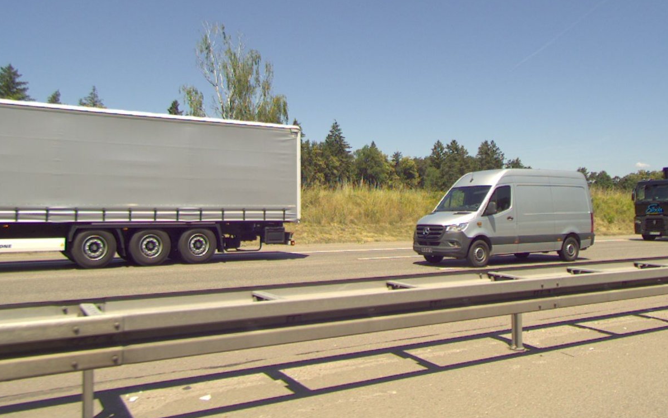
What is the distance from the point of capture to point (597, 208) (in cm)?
1692

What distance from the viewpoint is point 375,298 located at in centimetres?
428

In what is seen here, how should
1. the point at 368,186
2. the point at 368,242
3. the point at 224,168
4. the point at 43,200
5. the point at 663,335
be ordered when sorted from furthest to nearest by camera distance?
the point at 368,186 → the point at 368,242 → the point at 224,168 → the point at 43,200 → the point at 663,335

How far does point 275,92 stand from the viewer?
51082 mm

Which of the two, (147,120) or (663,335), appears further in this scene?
(147,120)

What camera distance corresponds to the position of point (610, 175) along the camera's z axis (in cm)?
1772

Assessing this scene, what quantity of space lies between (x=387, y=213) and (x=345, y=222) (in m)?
3.22

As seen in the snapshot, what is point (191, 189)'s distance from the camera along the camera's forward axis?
604 inches

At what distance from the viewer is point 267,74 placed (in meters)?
46.7

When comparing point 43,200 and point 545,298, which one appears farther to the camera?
point 43,200

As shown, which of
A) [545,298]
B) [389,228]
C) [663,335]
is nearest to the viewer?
[545,298]

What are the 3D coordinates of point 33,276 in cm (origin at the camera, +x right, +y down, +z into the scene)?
(-625, 133, 1141)

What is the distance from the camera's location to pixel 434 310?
455 cm

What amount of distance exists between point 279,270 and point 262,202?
460 centimetres

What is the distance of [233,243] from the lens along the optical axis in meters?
15.9

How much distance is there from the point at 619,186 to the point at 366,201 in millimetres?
15115

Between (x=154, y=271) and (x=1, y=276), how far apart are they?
3009 millimetres

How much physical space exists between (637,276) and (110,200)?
479 inches

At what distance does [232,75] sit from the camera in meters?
47.9

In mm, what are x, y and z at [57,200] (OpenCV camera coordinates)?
(-6891, -197, 13646)

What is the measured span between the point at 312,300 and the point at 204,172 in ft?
40.2

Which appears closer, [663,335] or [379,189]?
[663,335]

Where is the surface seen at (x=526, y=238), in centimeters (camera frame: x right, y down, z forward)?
(541, 81, 1553)
